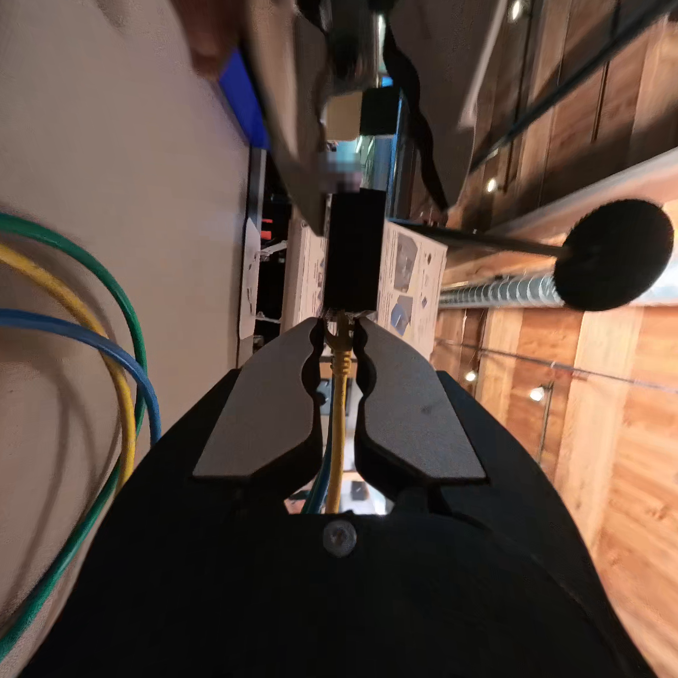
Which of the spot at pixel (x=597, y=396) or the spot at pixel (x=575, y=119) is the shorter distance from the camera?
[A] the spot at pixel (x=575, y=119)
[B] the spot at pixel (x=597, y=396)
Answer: B
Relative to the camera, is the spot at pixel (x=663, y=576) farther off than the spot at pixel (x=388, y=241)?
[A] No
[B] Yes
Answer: B
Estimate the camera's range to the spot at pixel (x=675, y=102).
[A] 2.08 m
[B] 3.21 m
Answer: A
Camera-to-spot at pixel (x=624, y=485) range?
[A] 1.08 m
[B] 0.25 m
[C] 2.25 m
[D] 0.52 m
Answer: C
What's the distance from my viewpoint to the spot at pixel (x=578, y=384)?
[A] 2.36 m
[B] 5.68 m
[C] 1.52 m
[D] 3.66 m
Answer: A
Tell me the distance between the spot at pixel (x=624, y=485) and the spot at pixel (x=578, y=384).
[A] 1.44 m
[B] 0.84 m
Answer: B
